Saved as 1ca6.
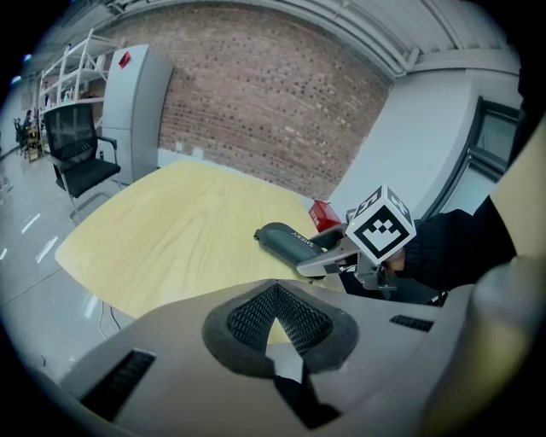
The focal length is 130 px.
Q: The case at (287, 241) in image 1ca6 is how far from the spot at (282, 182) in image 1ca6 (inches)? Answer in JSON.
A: {"answer_in": 64}
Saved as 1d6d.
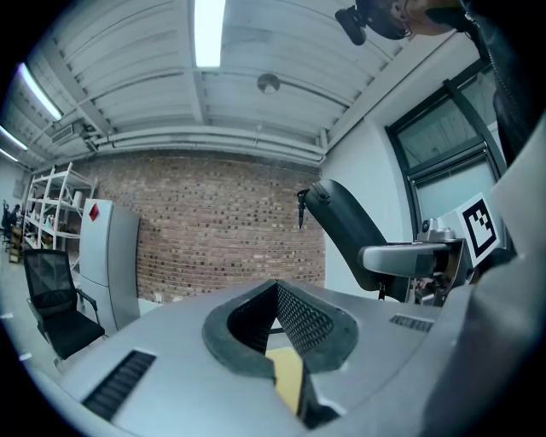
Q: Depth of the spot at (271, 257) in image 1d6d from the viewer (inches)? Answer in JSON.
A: {"answer_in": 64}
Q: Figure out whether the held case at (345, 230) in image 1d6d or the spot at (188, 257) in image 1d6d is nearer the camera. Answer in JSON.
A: {"answer": "held case at (345, 230) in image 1d6d"}
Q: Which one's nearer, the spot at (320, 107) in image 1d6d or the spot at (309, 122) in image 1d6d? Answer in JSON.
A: {"answer": "spot at (320, 107) in image 1d6d"}
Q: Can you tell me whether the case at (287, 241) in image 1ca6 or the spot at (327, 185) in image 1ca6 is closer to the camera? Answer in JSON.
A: {"answer": "case at (287, 241) in image 1ca6"}
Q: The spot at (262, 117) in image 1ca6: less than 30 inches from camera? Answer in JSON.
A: {"answer": false}
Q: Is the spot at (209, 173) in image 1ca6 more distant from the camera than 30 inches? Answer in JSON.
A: {"answer": false}
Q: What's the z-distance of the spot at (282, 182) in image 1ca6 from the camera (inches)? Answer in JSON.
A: {"answer_in": 70}
